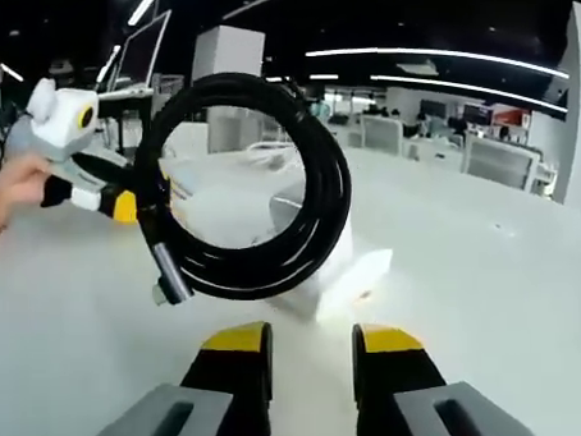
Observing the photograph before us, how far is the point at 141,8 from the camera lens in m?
2.828

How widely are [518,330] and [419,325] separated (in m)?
0.092

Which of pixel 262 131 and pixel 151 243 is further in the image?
pixel 262 131

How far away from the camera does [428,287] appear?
0.201 m

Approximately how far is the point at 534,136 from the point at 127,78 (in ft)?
17.813

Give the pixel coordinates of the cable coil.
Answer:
(254, 191)

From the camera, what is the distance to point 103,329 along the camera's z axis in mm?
129

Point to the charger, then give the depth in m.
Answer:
(292, 270), 0.106 m

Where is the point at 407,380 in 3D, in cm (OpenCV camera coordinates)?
(3.3, 4.8, 6.3)

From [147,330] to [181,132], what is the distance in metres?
2.196

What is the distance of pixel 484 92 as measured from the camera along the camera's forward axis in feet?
11.768

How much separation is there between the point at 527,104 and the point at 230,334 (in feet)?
18.127

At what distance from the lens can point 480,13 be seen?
195.0cm

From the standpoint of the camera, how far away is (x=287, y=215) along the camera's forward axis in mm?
139

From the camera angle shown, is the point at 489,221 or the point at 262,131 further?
the point at 262,131

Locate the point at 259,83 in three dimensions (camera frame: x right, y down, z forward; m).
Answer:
(-0.013, -0.053, 0.098)

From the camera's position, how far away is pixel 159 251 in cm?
8.9

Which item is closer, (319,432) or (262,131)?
(319,432)

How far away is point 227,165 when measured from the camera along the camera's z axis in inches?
23.27
